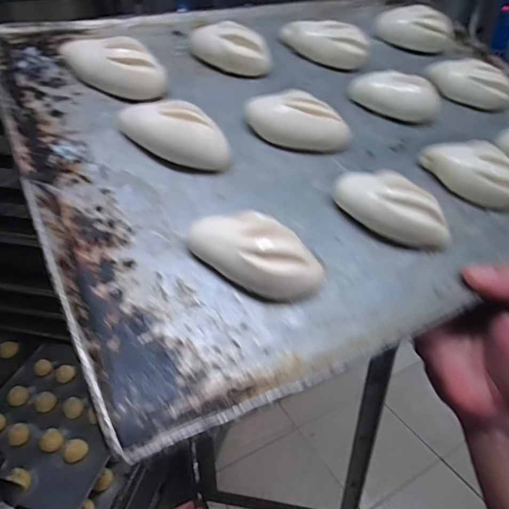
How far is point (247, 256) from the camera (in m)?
0.219
